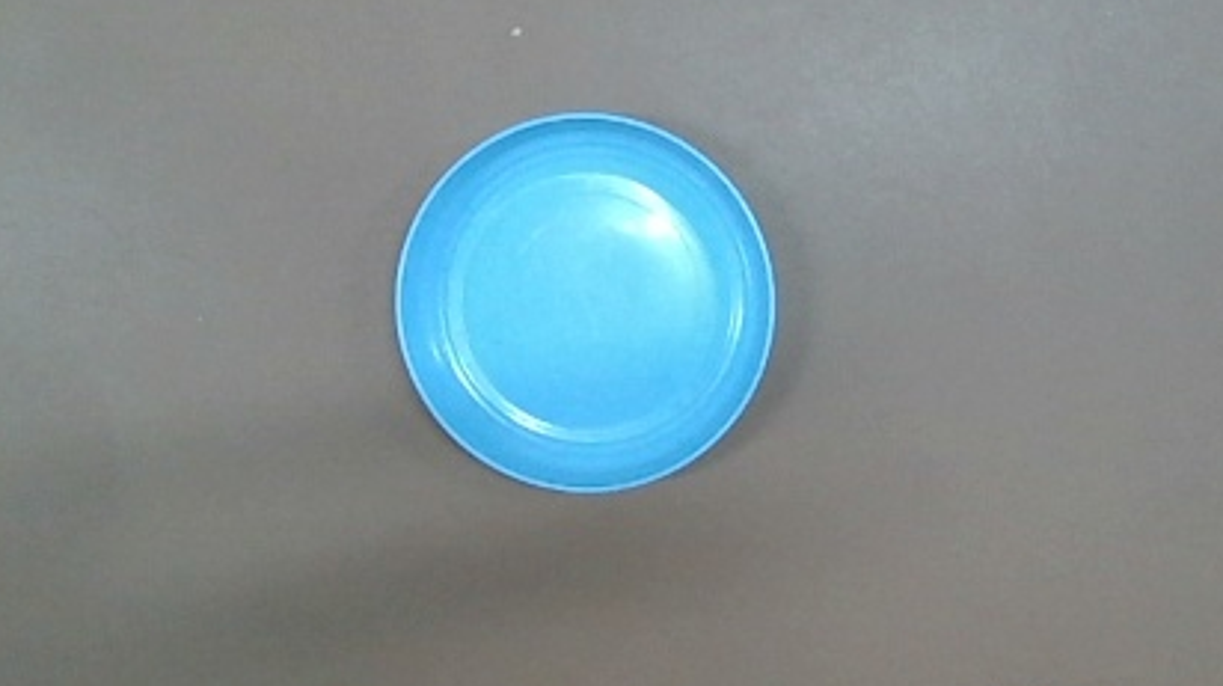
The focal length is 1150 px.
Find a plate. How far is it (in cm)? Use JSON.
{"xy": [589, 301], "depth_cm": 61.2}
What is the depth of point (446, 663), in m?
0.635
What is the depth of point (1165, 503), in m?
0.628
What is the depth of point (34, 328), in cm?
62.2
